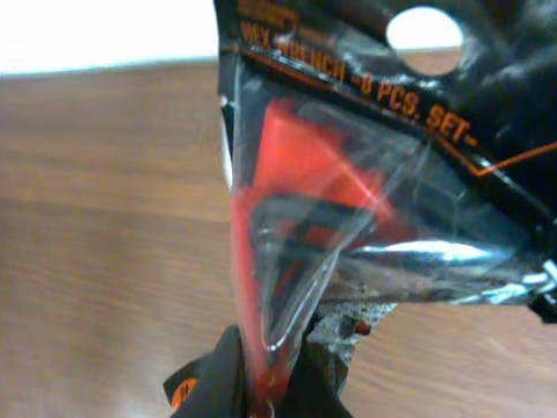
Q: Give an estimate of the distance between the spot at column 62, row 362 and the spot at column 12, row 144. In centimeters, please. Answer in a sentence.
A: A straight line from the spot at column 62, row 362 to the spot at column 12, row 144 would be 26.6 cm long.
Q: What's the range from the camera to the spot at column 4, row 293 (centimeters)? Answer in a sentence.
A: The distance from the camera to the spot at column 4, row 293 is 38.7 cm.
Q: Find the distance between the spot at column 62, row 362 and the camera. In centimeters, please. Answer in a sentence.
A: The distance between the lens and the spot at column 62, row 362 is 34.3 cm.
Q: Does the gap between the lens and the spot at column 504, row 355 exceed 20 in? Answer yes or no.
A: no
